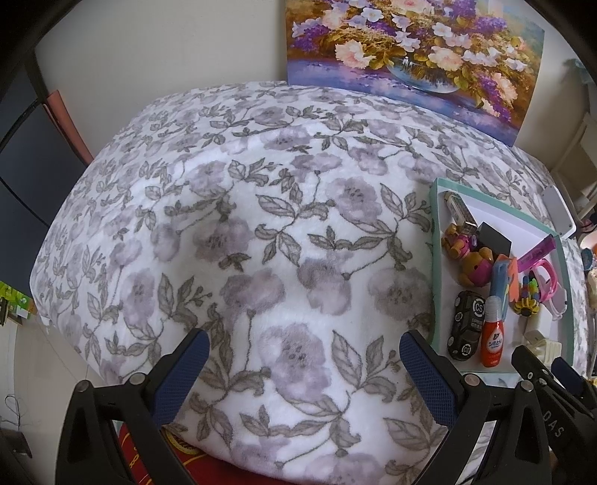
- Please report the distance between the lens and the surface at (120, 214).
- Approximately 28.0 cm.
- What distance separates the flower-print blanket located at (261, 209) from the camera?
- The camera is 26.4 cm from the flower-print blanket located at (261, 209).
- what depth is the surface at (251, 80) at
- Its depth is about 46.1 cm.
